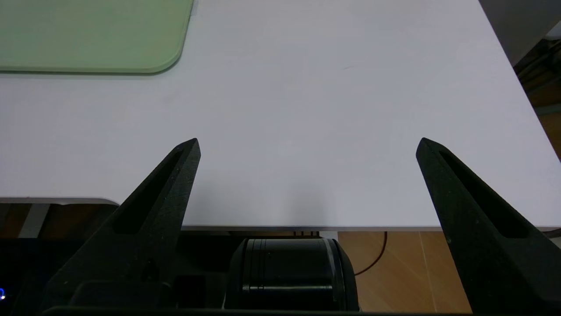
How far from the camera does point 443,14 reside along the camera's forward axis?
1.263 feet

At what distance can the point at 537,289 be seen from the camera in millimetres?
60

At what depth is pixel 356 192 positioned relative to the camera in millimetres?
264

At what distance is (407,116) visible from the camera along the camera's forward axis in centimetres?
30.4

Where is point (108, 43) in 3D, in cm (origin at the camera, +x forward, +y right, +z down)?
(33.8, -20.9, -14.0)

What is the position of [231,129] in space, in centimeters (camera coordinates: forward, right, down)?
(29.0, -5.3, -3.1)

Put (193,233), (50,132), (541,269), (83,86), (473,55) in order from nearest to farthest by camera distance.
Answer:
(541,269)
(193,233)
(50,132)
(83,86)
(473,55)

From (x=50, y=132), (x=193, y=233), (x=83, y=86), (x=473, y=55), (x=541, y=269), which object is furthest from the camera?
(x=473, y=55)

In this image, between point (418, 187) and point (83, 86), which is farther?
point (83, 86)

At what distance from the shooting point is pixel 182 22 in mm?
359

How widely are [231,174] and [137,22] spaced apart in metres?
0.25

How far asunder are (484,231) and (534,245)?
0.01 metres

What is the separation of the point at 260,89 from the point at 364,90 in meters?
0.12

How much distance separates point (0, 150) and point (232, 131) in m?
0.22

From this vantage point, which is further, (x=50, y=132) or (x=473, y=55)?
(x=473, y=55)

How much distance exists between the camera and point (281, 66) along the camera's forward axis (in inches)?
13.04

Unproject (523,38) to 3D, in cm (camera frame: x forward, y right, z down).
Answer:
(74.7, 63.9, -32.1)

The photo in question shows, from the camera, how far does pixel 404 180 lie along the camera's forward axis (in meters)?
0.27

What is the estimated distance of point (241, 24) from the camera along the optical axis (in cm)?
36.2

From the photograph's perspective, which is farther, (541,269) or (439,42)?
(439,42)

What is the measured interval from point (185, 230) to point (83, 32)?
0.939ft

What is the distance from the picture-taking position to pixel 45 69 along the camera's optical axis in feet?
1.02

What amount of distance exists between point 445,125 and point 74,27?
17.73 inches
